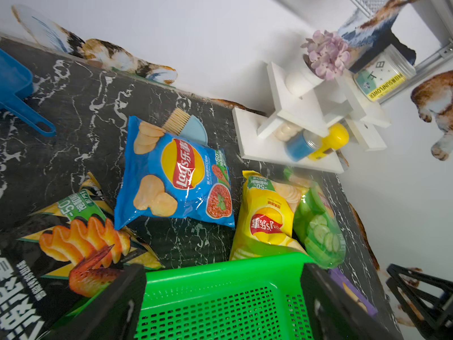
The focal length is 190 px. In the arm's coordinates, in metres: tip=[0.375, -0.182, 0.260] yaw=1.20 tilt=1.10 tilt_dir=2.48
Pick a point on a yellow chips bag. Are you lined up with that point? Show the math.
Yellow chips bag: at (271, 199)
Spot straight below the gripper: (155, 283)
Gap right in the picture ≈ 0.202 m
Gap up in the picture ≈ 0.138 m
Picture right, in the arm's axes = (cos(yaw), sin(yaw)) = (cos(1.20), sin(1.20)) = (0.362, 0.932)
Picture up, in the arm's axes = (-sin(yaw), cos(yaw)) = (-0.932, 0.362)
Move = gap right × picture right + gap up × picture up = 0.202 × (0.362, 0.932) + 0.138 × (-0.932, 0.362) = (-0.055, 0.238) m
New position = tip + move = (0.375, -0.182) + (-0.055, 0.238) = (0.320, 0.056) m
Length of the move = √((-0.055)² + 0.238²) = 0.244 m
Lined up (within 0.02 m)? 0.244 ≥ 0.02, so no
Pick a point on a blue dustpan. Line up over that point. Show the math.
Blue dustpan: at (3, 79)
Spot straight below the gripper: (155, 283)
Gap right in the picture ≈ -0.257 m
Gap up in the picture ≈ 0.250 m
Picture right, in the arm's axes = (cos(yaw), sin(yaw)) = (cos(1.20), sin(1.20)) = (0.362, 0.932)
Picture up, in the arm's axes = (-sin(yaw), cos(yaw)) = (-0.932, 0.362)
Move = gap right × picture right + gap up × picture up = -0.257 × (0.362, 0.932) + 0.250 × (-0.932, 0.362) = (-0.326, -0.149) m
New position = tip + move = (0.375, -0.182) + (-0.326, -0.149) = (0.049, -0.331) m
Length of the move = √((-0.326)² + (-0.149)²) = 0.358 m
Lined up before moving (within 0.02 m)? 0.358 ≥ 0.02, so no
